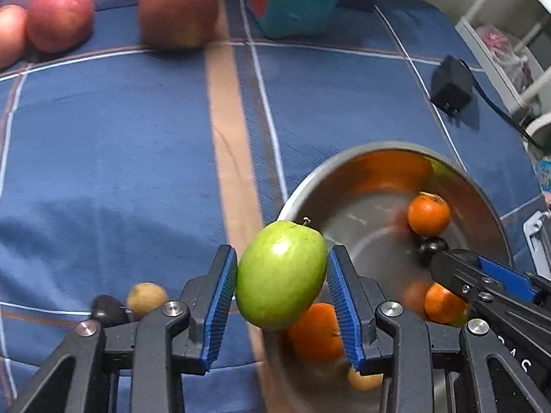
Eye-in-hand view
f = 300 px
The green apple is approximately 35 mm in width.
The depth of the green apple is 109 mm.
